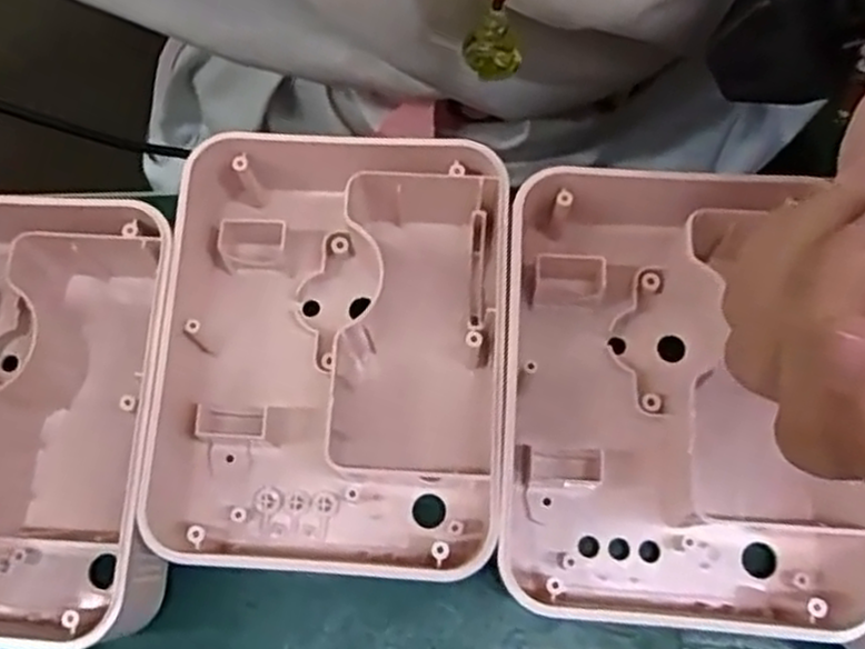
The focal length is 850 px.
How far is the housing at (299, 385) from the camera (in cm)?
25.9
